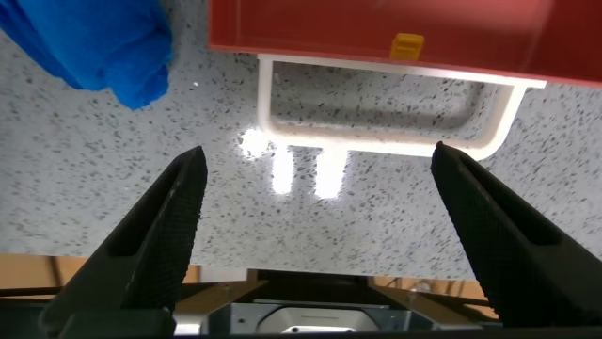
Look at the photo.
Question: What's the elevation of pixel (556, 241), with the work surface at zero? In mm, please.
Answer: Its height is 144 mm.

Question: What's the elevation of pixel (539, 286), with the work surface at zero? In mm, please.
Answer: Its height is 153 mm.

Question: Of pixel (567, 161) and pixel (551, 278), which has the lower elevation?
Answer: It's pixel (567, 161).

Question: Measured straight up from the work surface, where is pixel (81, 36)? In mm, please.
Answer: It's 60 mm up.

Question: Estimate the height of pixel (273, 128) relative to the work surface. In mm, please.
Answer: It's 31 mm up.

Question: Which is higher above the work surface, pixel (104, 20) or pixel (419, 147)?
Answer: Pixel (104, 20) is higher.

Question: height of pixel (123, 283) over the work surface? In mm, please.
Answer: Its height is 153 mm.

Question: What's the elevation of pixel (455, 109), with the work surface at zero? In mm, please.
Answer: It's 0 mm up.

